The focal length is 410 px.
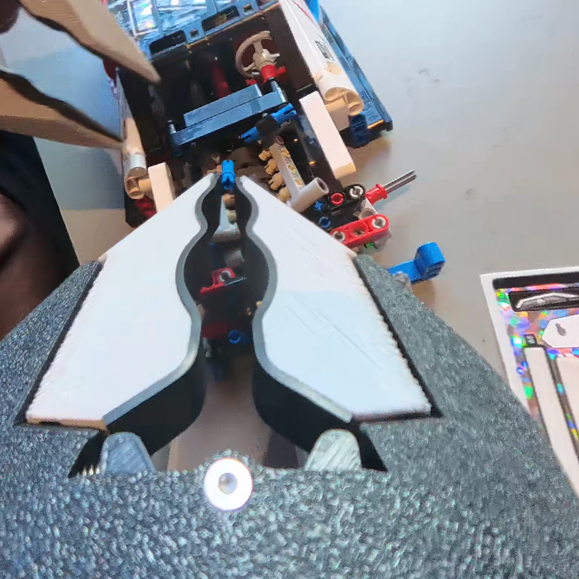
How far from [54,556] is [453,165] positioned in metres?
0.196

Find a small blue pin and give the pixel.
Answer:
[227, 175]

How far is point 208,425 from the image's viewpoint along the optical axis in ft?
0.599

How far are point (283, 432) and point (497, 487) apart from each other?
3.3 centimetres

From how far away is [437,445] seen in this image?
0.069 m

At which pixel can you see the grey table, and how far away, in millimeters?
(510, 77), 199 millimeters

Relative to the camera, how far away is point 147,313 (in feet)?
0.262

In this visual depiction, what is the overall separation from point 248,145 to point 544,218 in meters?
0.124

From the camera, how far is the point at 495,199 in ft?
0.609

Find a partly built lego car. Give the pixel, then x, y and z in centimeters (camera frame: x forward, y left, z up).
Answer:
[219,8], at (15.3, 3.0, 11.8)

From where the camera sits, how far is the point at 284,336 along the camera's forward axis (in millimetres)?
80

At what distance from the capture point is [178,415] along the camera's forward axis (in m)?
0.074

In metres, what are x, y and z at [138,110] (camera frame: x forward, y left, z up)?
(0.165, 0.068, 0.080)

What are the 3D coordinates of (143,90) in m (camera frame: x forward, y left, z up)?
(0.165, 0.066, 0.089)

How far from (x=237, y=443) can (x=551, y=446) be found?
11.0 centimetres

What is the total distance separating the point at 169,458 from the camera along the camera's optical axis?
18.2 centimetres

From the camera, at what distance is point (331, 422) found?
71 millimetres
